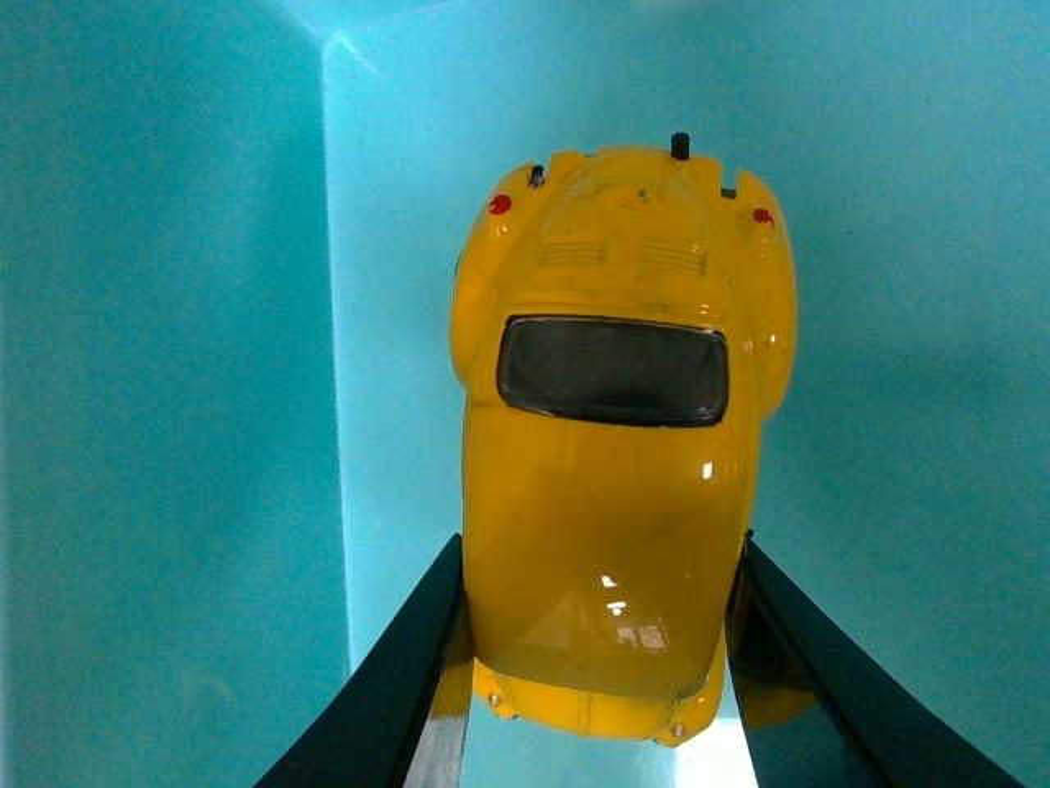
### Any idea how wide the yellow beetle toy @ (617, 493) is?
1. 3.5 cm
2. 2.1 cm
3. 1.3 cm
1. 3.5 cm

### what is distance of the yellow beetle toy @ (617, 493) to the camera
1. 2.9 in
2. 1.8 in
1. 2.9 in

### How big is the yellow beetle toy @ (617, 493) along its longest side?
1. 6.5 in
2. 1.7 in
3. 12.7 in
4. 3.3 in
4. 3.3 in

